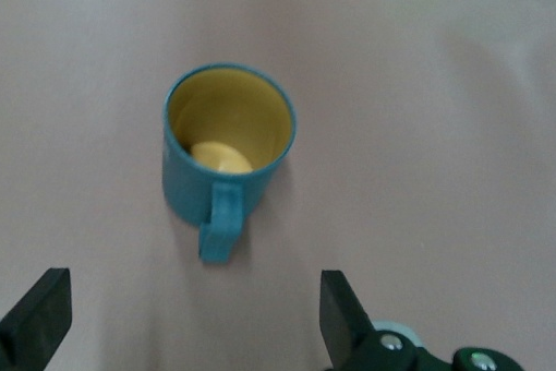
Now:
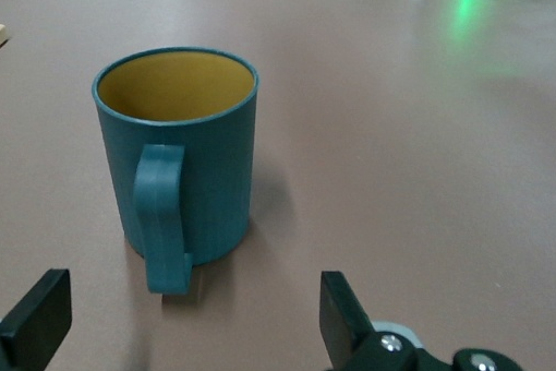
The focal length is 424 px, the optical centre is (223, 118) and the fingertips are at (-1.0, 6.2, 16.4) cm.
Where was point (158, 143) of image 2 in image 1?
[224, 182]
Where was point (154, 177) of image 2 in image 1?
[225, 214]
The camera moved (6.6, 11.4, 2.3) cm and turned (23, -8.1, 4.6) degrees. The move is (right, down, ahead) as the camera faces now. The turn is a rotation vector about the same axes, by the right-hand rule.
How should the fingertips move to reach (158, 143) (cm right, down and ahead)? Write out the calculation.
Match in image 1: (224, 182)
Lens distortion: small
Corrected for the turn = (224, 182) rotated by (-23, 8.1, -4.6) degrees = (304, 378)
Parallax in y = 378 - 143 = 235 px
Pixels from centre = 378 - 118 = 260 px
Depth = (focal length * move down - pixels from centre * move ahead) / parallax = (424 * 11.4 - 260 * 2.3) / 235 = (4833.6 - 598) / 235 = 4235.6 / 235 = 18.0 cm
Right of the camera = (x - centre x) * depth / focal length = (158 - 223) * 18.0 / 424 = -2.8 cm
Down from the camera = (y - centre y) * depth / focal length = (143 - 118) * 18.0 / 424 = 1.1 cm
From the fingertips = (right, down, depth) - fingertips = (-2.8, 1.1, 18.0) - (-1.0, 6.2, 16.4) = (-1.8, -5.1, 1.6) cm
Between the fingers? no
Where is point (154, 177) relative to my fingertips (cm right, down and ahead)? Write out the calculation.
Match in image 1: (225, 214)
Lens distortion: small
Corrected for the turn = (225, 214) rotated by (-23, 8.1, -4.6) degrees = (310, 423)
Parallax in y = 423 - 177 = 246 px
Pixels from centre = 423 - 118 = 305 px
Depth = (focal length * move down - pixels from centre * move ahead) / parallax = (424 * 11.4 - 305 * 2.3) / 246 = (4833.6 - 701.5) / 246 = 4132.1 / 246 = 16.8 cm
Right of the camera = (x - centre x) * depth / focal length = (154 - 223) * 16.8 / 424 = -2.7 cm
Down from the camera = (y - centre y) * depth / focal length = (177 - 118) * 16.8 / 424 = 2.3 cm
From the fingertips = (right, down, depth) - fingertips = (-2.7, 2.3, 16.8) - (-1.0, 6.2, 16.4) = (-1.7, -3.9, 0.4) cm
Between the fingers? no
